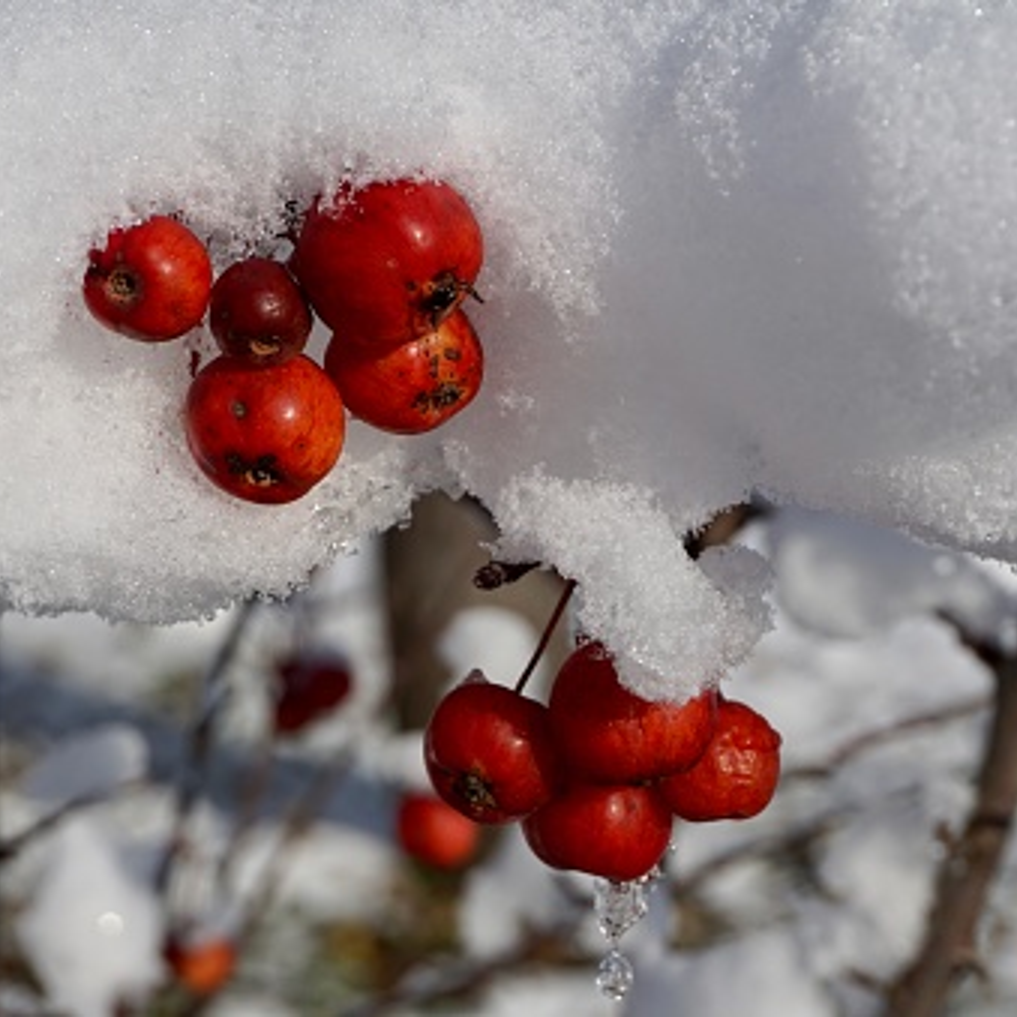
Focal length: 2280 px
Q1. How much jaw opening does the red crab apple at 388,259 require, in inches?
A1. Around 0.6 inches

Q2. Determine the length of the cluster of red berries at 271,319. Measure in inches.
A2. Around 1.2 inches

